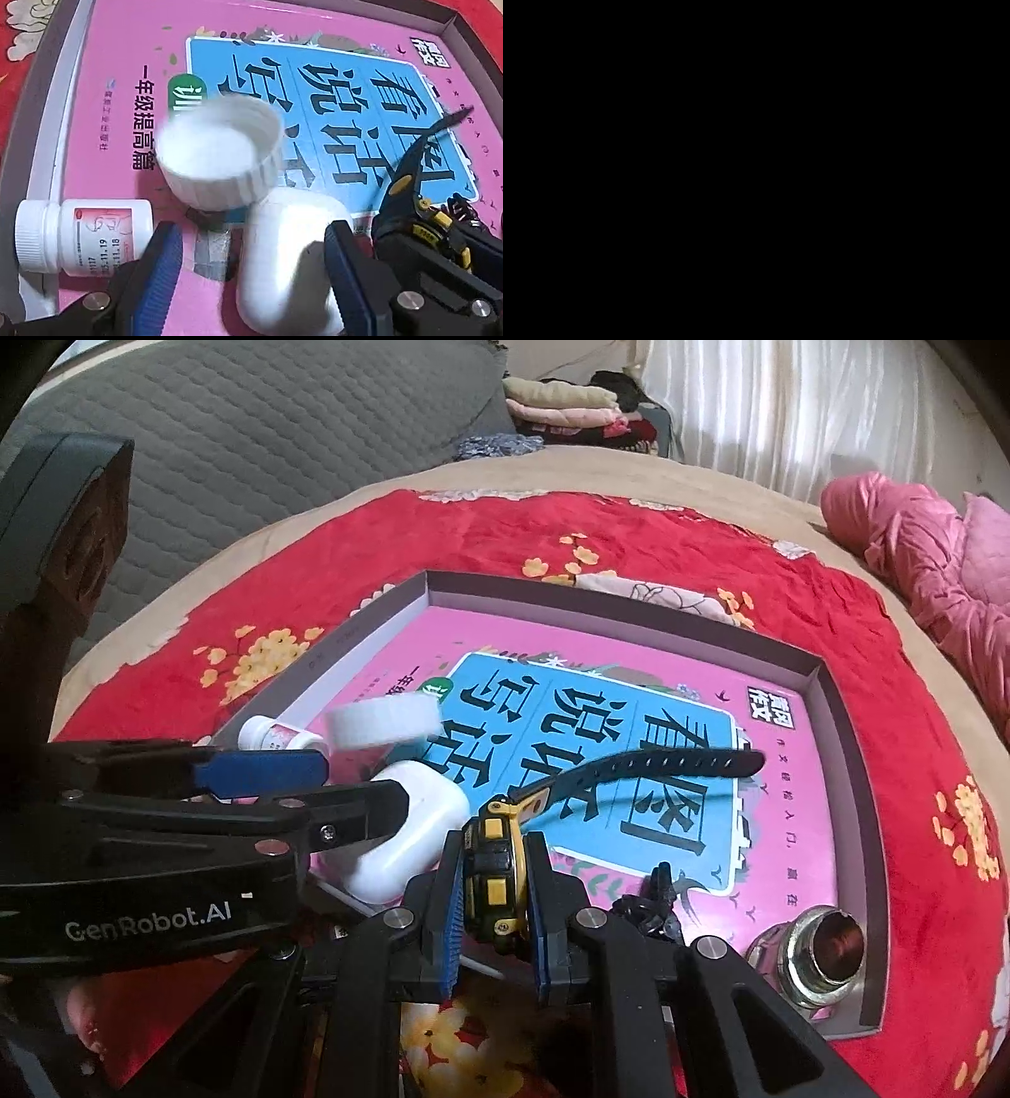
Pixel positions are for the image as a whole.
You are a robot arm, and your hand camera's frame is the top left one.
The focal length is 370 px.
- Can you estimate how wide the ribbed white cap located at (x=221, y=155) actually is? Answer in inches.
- 1.8 inches
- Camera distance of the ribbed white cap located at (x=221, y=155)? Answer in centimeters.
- 13.4 centimeters
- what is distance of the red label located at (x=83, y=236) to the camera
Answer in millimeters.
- 102 millimeters
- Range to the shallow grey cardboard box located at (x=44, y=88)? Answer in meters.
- 0.139 meters
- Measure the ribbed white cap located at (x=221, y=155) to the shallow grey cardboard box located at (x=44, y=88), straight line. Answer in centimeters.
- 8.3 centimeters
